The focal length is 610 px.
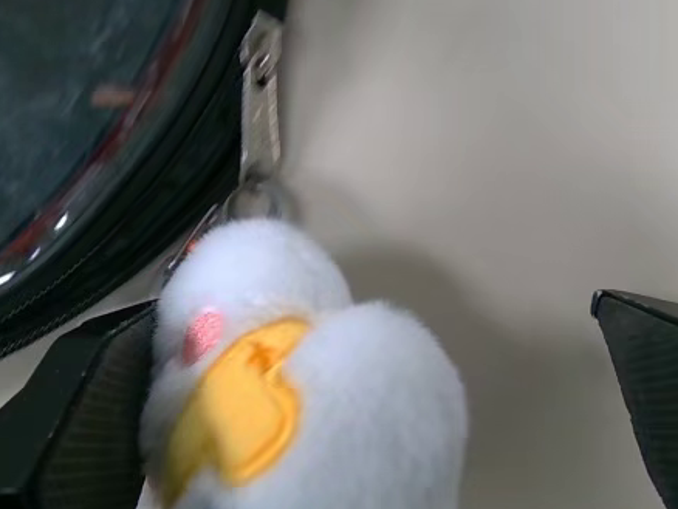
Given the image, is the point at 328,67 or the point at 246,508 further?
the point at 328,67

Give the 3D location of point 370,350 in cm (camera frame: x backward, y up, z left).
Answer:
(-7.6, -1.2, -0.4)

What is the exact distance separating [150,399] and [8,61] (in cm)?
8.4

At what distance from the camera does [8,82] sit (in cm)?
12.2

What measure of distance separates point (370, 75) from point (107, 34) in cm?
5.6

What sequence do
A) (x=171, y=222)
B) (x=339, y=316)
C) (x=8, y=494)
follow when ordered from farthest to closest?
(x=171, y=222)
(x=339, y=316)
(x=8, y=494)

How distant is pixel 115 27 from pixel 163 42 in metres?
0.012

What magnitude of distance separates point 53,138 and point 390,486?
9.3 centimetres

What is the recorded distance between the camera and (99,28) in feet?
0.408

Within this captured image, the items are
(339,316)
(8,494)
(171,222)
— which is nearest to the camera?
(8,494)

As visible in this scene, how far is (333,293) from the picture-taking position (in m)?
0.093

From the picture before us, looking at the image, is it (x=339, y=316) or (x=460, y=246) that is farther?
(x=460, y=246)

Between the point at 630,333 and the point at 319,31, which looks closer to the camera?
the point at 630,333

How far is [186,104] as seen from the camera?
119 mm

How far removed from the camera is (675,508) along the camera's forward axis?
0.081 metres

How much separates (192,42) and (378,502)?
0.095 m

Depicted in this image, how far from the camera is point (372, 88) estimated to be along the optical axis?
13.8 cm

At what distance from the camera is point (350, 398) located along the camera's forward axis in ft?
0.233

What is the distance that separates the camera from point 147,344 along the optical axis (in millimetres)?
86

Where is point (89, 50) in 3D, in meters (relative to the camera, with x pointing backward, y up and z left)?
(-0.123, 0.042, 0.051)

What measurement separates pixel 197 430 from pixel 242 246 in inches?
1.13

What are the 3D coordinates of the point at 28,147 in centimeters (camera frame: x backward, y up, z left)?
(-11.8, 2.1, 6.1)

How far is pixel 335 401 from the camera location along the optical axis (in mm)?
71
